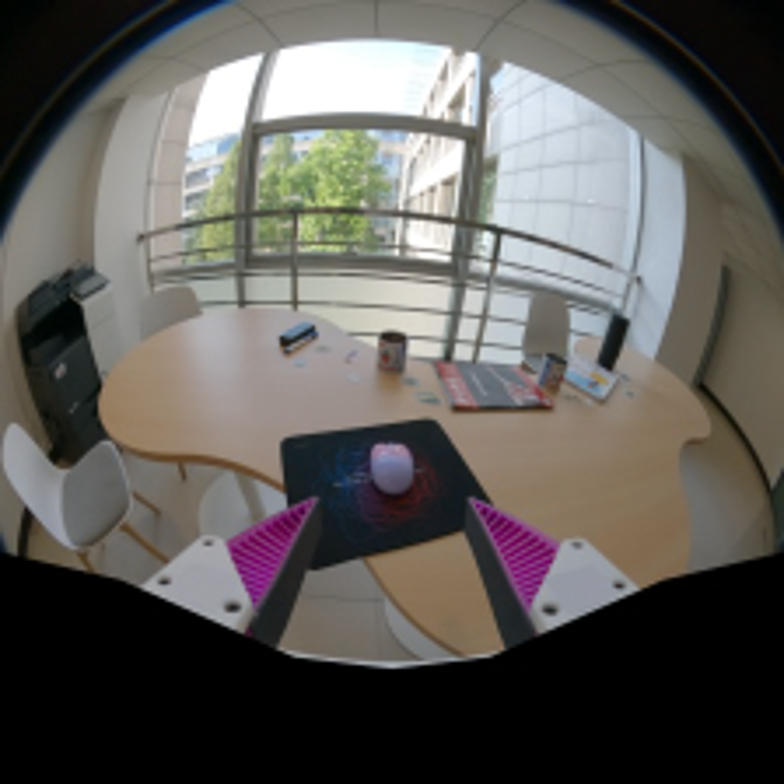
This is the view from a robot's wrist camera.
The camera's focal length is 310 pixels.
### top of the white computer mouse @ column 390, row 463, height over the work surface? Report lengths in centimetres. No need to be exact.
Its top is 5 centimetres up.

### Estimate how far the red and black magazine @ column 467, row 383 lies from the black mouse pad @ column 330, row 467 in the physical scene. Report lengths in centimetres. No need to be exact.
Straight line: 41 centimetres.

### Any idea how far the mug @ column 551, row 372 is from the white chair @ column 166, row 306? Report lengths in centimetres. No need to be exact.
Roughly 165 centimetres.

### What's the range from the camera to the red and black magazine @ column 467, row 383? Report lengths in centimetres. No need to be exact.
73 centimetres from the camera.

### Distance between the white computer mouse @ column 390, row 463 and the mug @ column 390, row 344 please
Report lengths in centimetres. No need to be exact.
approx 35 centimetres

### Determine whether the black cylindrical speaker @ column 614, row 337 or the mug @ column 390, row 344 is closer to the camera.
the mug

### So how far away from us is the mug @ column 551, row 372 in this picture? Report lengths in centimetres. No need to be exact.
73 centimetres.

